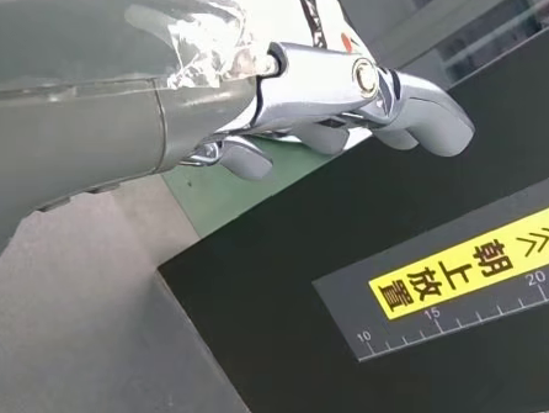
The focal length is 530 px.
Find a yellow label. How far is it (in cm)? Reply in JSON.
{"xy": [537, 241], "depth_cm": 18.8}
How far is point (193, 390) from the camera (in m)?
0.265
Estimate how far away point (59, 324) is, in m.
0.223
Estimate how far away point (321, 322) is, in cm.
24.3
